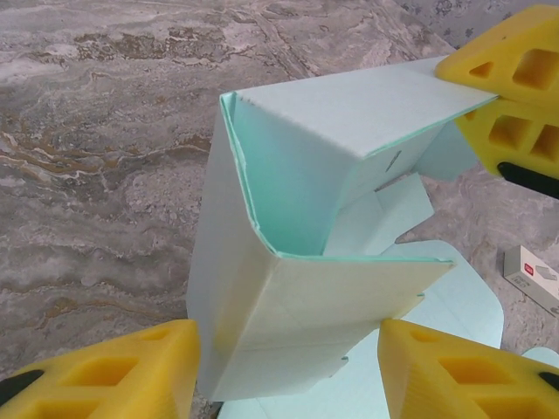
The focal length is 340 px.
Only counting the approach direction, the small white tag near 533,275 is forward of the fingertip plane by 150 millimetres.
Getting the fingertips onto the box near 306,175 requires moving 3 millimetres to the right, 48 millimetres up and 3 millimetres back.
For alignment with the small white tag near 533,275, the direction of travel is right.
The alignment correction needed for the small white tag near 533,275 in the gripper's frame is 192 millimetres to the right and 89 millimetres down.
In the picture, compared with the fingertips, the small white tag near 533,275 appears higher.
